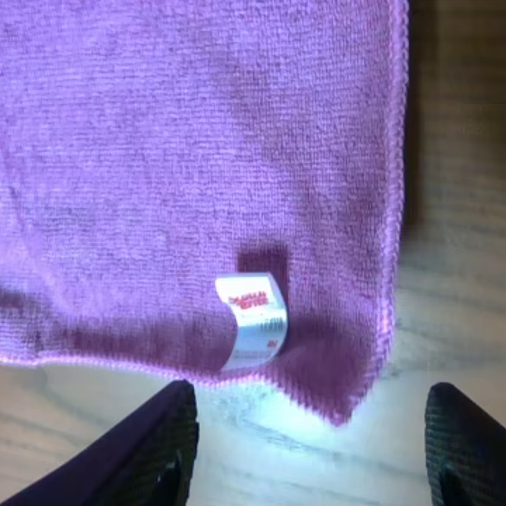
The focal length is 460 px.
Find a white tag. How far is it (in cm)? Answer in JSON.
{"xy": [248, 290], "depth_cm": 15.4}
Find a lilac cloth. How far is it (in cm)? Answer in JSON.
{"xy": [125, 148], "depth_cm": 15.0}
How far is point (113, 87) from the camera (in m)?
0.144
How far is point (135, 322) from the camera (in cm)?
17.2
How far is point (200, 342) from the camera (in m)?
0.164
